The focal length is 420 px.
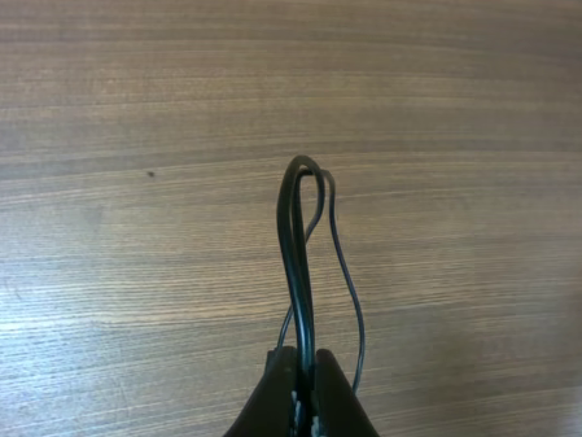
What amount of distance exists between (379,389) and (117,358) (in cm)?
20.3

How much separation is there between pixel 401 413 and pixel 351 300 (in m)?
0.096

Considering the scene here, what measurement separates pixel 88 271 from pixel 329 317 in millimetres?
195

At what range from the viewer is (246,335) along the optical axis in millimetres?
334

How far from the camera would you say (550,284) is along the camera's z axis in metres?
0.385

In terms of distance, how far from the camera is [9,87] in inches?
15.08

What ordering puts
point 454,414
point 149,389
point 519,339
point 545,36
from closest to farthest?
point 149,389
point 454,414
point 519,339
point 545,36

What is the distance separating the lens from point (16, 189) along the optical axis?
35.1cm

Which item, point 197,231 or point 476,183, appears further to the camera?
point 476,183

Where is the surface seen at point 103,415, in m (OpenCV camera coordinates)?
(-0.133, 0.140, 0.302)

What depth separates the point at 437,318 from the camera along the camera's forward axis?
1.176 feet

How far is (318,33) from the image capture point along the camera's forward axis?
1.485 feet

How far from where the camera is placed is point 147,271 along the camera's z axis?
1.119 ft

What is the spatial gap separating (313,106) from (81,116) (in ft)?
0.700

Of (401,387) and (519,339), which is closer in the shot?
(401,387)

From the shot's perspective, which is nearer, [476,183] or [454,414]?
[454,414]

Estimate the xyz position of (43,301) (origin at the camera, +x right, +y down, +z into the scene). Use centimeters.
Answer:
(-18.7, 6.3, 32.4)

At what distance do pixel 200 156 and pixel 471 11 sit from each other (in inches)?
14.79

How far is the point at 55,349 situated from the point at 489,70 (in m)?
0.503

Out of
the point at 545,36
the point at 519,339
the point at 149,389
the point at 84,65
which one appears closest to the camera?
the point at 149,389

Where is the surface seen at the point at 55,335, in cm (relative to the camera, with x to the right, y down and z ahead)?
(-17.4, 8.7, 31.7)

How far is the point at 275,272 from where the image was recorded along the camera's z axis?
1.163ft

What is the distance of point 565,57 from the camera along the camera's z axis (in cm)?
49.4
